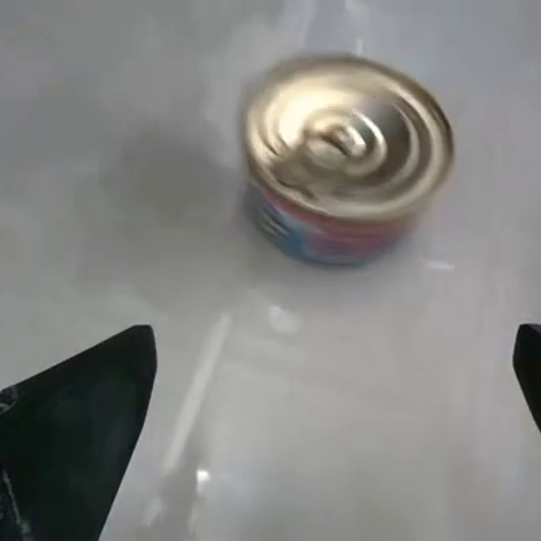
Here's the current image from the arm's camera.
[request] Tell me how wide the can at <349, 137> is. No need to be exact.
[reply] 3in.
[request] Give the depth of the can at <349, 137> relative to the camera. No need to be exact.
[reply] 8in.
